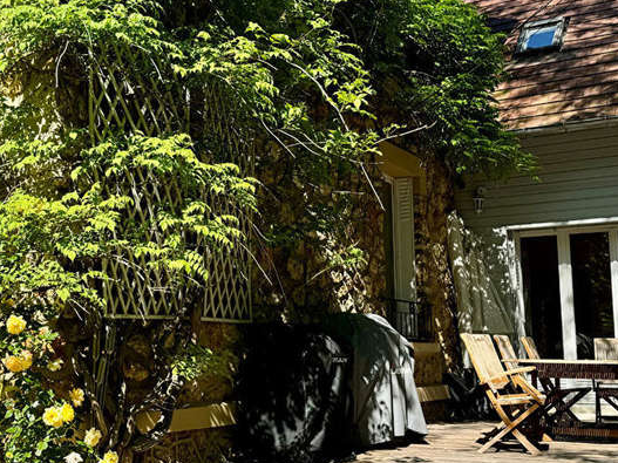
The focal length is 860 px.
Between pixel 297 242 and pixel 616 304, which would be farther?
pixel 616 304

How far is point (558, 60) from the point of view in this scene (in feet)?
36.0

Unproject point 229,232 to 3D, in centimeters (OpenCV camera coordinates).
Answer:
(-48, 1, 506)

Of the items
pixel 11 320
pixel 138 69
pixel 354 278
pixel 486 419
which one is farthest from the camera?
pixel 486 419

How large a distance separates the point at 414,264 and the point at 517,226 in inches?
75.4

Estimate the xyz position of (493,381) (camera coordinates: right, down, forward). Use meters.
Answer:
(1.45, 1.19, 6.97)

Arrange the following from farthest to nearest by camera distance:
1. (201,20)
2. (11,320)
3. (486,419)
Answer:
(486,419)
(201,20)
(11,320)

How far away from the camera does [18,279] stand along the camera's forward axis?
159 inches

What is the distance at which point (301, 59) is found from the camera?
5.93m

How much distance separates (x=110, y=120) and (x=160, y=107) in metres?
0.36

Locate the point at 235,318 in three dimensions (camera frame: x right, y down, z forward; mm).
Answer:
(-526, 614, 6040)

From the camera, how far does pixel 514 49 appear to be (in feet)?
37.9

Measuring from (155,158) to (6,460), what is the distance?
1.71 metres

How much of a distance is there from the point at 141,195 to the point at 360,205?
12.6 ft

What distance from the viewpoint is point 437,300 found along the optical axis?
32.4 ft

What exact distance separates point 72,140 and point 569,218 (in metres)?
7.24

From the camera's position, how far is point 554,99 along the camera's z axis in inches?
408

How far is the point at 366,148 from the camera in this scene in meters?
6.28

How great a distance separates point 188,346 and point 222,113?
4.73 feet

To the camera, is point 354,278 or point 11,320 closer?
point 11,320

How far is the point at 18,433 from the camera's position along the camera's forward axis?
405cm

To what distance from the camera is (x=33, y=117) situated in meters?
4.66

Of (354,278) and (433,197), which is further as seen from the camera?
(433,197)
